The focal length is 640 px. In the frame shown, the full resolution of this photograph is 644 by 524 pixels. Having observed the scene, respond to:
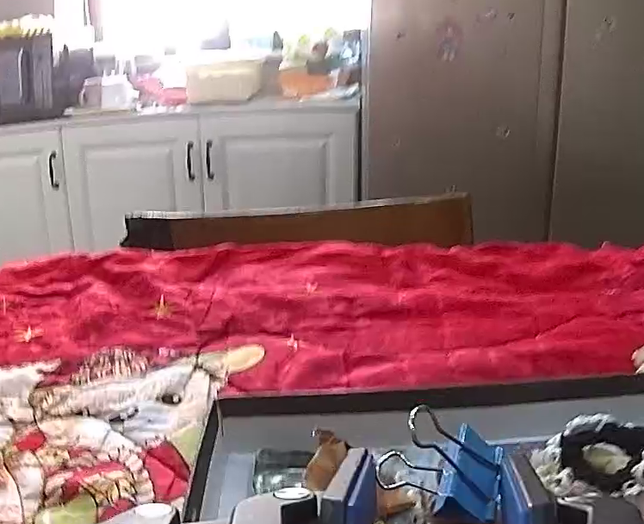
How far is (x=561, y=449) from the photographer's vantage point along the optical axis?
0.997ft

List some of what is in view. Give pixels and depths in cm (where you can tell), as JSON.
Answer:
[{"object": "blue binder clip", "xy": [467, 472]}, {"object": "grey tray", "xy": [462, 388], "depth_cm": 35.6}]

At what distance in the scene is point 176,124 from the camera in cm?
181.3

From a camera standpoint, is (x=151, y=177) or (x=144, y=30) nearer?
(x=151, y=177)

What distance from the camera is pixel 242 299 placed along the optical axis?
56.9cm

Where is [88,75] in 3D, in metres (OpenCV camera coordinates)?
(-0.794, -0.620, 1.985)

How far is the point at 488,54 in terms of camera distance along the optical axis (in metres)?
1.375

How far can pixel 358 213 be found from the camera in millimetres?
838

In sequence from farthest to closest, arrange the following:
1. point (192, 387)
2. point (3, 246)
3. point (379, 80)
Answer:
point (3, 246) → point (379, 80) → point (192, 387)

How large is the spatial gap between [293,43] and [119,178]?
2.243 ft

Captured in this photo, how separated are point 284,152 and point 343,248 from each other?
122.3 centimetres

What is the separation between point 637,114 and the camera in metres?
1.397

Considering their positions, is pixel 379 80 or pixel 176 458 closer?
pixel 176 458

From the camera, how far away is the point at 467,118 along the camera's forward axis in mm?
1427

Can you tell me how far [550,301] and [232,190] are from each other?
1.409 metres

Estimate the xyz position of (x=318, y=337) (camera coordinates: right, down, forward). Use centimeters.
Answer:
(-0.3, 5.9, 50.3)

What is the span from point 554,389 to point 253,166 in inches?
61.35

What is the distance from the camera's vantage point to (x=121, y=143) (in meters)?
1.831
